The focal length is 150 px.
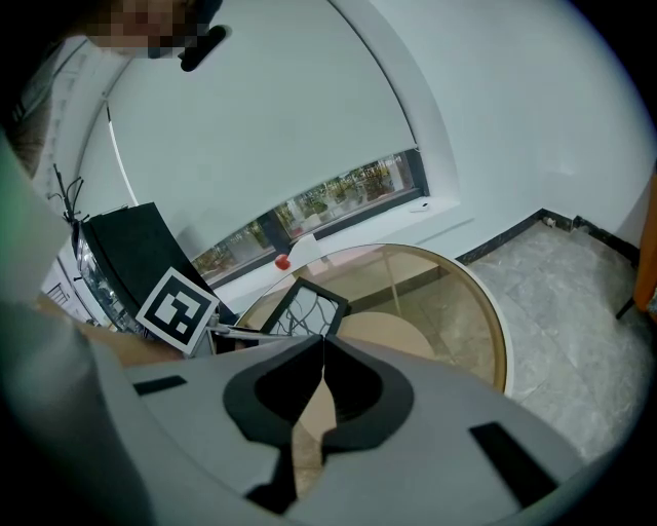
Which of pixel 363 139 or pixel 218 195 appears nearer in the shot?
pixel 363 139

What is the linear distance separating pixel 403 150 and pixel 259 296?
100.4cm

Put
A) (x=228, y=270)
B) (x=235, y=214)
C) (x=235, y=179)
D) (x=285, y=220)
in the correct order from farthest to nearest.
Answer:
(x=228, y=270) > (x=285, y=220) > (x=235, y=214) > (x=235, y=179)

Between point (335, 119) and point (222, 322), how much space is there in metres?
1.186

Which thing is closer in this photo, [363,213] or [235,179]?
[235,179]

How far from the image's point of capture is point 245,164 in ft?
2.035

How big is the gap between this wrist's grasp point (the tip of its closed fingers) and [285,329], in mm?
156

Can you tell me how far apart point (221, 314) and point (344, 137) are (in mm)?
1107

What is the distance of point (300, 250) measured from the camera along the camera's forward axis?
707 mm

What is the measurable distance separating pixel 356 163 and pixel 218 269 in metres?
1.264

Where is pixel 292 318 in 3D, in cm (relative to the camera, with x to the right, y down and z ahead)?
(-6.1, 9.8, 25.2)

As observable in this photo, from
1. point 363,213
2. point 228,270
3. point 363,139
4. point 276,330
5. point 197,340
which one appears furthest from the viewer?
point 228,270

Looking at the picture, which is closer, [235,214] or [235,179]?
[235,179]

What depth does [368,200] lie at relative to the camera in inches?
37.25

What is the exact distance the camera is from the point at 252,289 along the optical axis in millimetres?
743

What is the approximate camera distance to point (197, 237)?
0.772 meters

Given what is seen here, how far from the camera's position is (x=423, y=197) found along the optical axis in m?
0.764

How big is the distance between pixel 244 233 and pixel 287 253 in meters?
0.388

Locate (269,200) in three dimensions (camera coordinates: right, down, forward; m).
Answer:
(-0.285, -0.297, 0.708)

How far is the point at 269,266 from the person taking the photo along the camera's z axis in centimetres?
90.4

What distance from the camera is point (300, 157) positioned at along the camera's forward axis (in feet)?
2.043

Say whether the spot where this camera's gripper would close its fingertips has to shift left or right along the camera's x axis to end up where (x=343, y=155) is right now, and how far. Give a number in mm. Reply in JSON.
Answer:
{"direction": "right", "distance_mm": 77}

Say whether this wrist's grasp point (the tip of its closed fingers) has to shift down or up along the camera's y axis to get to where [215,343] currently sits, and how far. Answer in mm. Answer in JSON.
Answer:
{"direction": "down", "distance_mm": 37}

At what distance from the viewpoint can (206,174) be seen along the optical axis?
2.026 feet

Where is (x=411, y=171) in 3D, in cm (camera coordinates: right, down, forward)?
(48.7, -53.0, 77.4)

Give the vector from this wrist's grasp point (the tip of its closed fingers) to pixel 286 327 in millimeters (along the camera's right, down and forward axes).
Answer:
(-61, 55, 135)

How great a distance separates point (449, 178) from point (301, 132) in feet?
2.263
